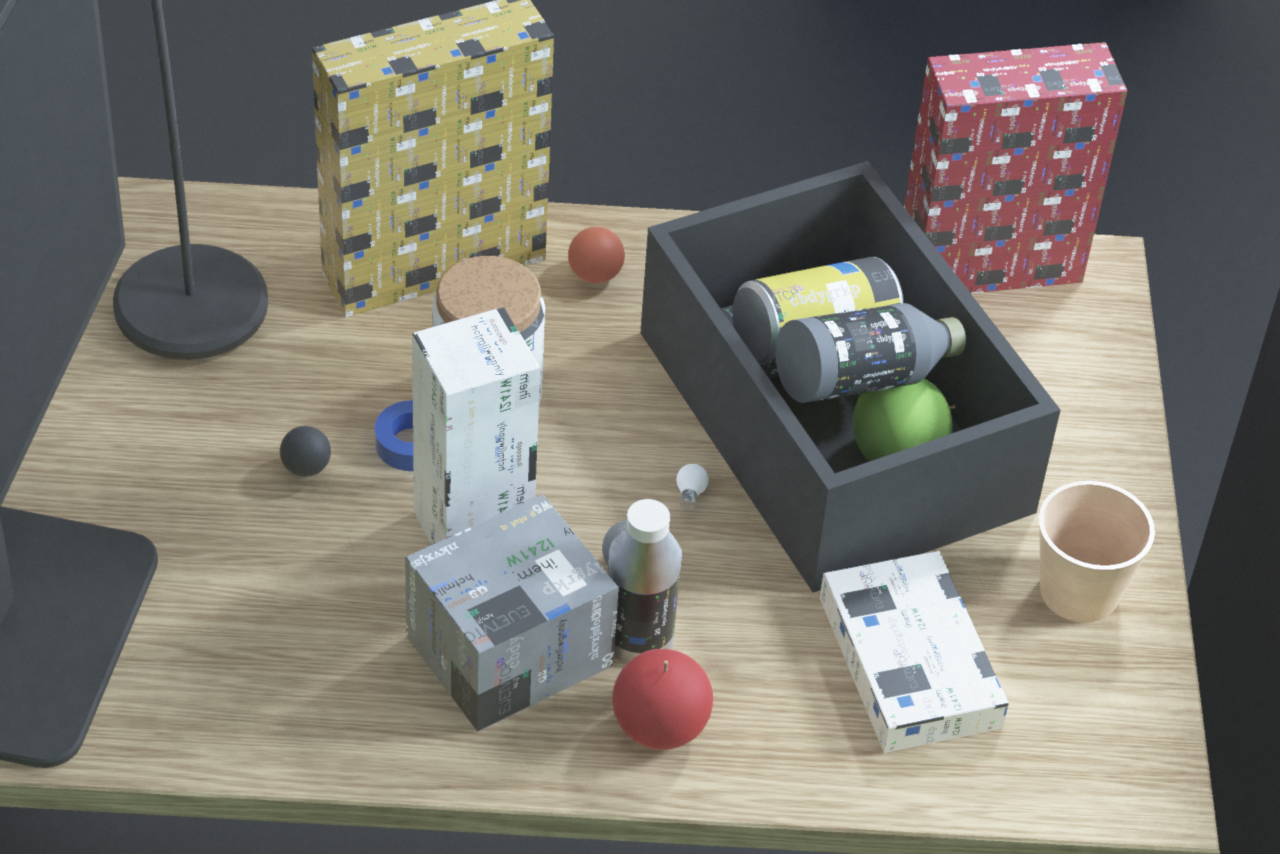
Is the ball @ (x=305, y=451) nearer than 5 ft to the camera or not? no
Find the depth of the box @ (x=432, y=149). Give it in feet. In this image, the depth of the box @ (x=432, y=149) is roughly 7.4 ft.
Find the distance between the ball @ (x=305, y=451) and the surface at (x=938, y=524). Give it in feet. The straight-line distance between the ball @ (x=305, y=451) and the surface at (x=938, y=524) is 1.6 ft.
